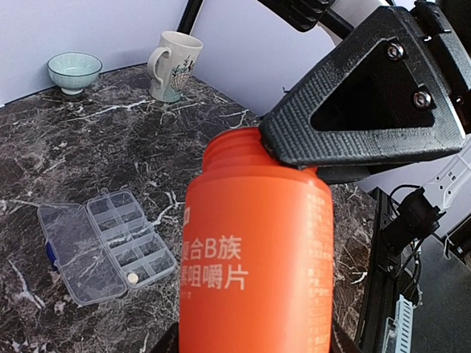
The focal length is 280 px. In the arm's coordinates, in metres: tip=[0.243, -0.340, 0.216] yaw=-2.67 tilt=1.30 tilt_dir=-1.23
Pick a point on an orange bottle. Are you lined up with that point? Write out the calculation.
Orange bottle: pixel (257, 267)
Where the gripper would land, going straight down: (254, 334)
Gap right in the image: about -0.017 m
Gap up in the image: about 0.004 m
Image right, in the arm's axes = (cos(yaw), sin(yaw)) = (cos(-2.67), sin(-2.67)) = (-0.891, -0.454)
Image up, in the arm's axes = (-sin(yaw), cos(yaw)) = (0.454, -0.891)
Move = gap right * image right + gap up * image up = -0.017 * (-0.891, -0.454) + 0.004 * (0.454, -0.891) = (0.017, 0.004) m
New position = tip + move = (0.243, -0.340) + (0.017, 0.004) = (0.260, -0.336) m
Distance to move = sqrt(0.017^2 + 0.004^2) = 0.017 m
Lined up (within 0.02 m)? 0.017 < 0.02, so yes
